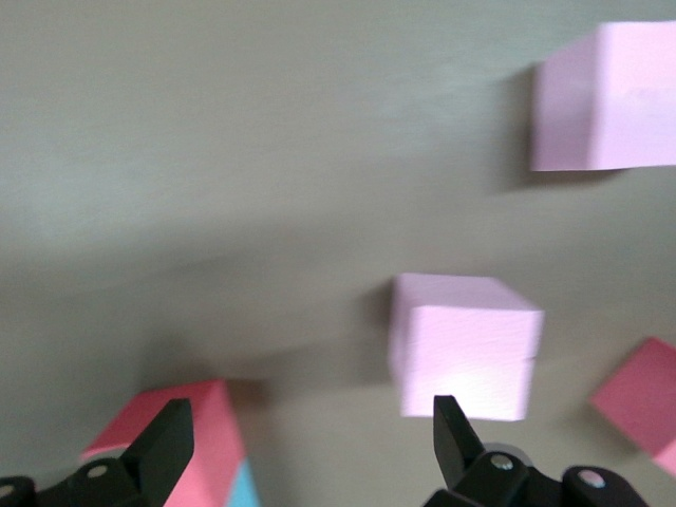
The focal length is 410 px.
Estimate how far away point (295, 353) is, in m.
0.267
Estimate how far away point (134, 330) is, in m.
0.262
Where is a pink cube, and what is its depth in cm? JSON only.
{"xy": [637, 400], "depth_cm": 24.5}
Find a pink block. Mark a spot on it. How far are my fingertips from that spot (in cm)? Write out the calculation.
Where the fingertips would meet: at (313, 404), depth ≈ 16.4 cm
Pink block: at (604, 110), depth ≈ 18.2 cm
Ahead = object depth − fingertip depth = 18.2 − 16.4 = 1.8 cm
Right of the fingertips ≈ 12.9 cm
Down from the fingertips ≈ -12.5 cm
Distance = √(ahead² + right² + down²) = √(1.8² + 12.9² + (-12.5)²) = 18.1 cm
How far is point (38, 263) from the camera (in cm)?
25.4
